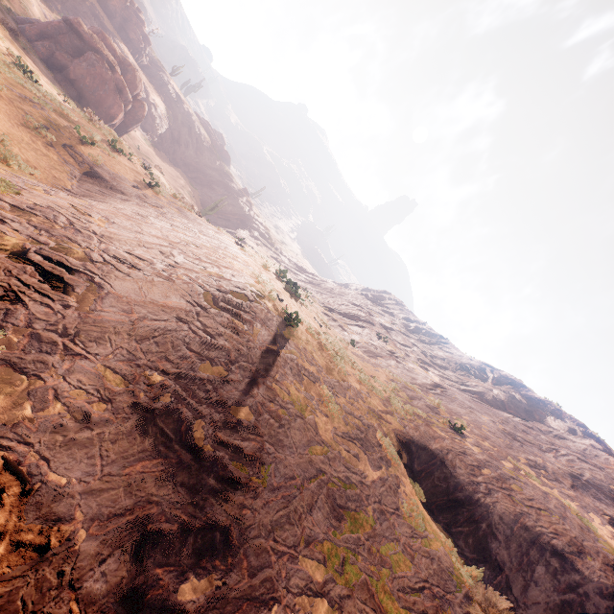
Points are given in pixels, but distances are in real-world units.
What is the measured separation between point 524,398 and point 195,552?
35.4 m

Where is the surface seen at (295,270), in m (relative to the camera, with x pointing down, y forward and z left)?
(-6.41, 53.31, 1.92)

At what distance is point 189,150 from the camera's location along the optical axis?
54.5 meters

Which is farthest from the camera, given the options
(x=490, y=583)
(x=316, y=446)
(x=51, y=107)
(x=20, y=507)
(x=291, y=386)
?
(x=51, y=107)

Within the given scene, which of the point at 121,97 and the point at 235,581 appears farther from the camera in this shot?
the point at 121,97

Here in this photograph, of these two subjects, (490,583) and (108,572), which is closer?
(108,572)

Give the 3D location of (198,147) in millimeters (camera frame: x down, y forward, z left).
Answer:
(-29105, 55938, 19840)

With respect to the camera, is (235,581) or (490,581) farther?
(490,581)

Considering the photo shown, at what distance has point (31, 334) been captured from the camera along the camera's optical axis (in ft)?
13.9

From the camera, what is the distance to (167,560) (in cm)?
391

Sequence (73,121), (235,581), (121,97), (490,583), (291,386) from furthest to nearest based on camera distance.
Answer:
(121,97) → (73,121) → (490,583) → (291,386) → (235,581)

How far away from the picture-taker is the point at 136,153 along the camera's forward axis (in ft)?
118

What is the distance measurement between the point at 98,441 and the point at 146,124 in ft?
180

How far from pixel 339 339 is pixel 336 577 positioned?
35.7 feet

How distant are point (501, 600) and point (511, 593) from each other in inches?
115

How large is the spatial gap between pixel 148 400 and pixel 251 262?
803 centimetres

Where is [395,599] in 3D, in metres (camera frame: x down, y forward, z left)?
(5.14, 5.40, -1.56)

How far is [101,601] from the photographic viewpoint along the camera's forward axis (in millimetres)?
3334

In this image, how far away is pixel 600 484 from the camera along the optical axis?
57.3 feet

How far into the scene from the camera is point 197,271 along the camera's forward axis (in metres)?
7.79

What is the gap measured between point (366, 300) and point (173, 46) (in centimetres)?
7878

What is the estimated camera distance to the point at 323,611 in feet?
14.8

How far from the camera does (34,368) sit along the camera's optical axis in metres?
4.01
